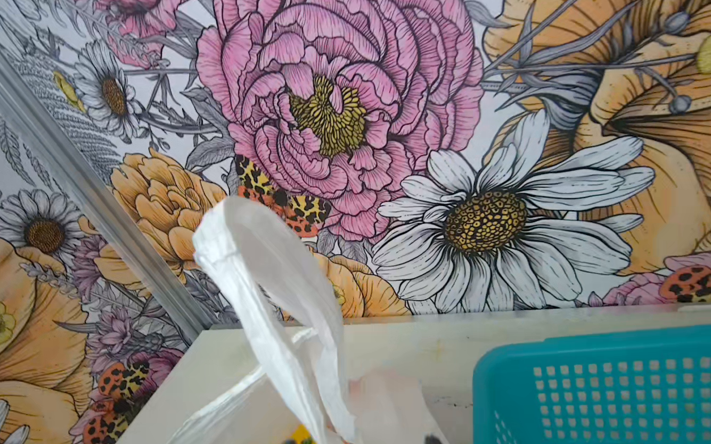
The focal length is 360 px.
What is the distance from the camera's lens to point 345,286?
0.58 metres

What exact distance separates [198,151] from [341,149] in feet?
0.74

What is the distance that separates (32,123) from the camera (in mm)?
570

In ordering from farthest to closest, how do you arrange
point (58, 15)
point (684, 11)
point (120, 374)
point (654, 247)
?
point (120, 374)
point (58, 15)
point (654, 247)
point (684, 11)

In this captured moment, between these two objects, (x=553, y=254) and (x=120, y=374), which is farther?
(x=120, y=374)

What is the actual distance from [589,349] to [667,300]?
0.722ft

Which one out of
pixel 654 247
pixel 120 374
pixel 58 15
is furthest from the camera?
pixel 120 374

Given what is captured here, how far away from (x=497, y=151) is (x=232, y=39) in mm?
325

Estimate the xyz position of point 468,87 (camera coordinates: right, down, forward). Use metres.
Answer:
(0.116, -0.127, 0.374)

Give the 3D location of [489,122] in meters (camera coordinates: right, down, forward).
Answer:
(0.142, -0.096, 0.385)

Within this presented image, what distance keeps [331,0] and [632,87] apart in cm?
29.4

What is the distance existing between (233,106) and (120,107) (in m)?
0.20

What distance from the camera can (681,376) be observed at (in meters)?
0.27

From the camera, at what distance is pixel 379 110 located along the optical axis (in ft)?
1.37

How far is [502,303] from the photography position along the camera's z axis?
49.9 centimetres

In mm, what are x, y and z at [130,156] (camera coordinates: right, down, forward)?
(-360, -95, 586)

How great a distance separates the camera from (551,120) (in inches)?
14.36

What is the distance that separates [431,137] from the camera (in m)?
0.41

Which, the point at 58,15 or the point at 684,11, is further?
the point at 58,15

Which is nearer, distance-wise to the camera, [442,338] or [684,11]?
[684,11]

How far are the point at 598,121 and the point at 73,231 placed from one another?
0.77 meters

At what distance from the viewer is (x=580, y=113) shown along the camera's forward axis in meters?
0.35

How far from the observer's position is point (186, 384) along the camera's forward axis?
24.13 inches
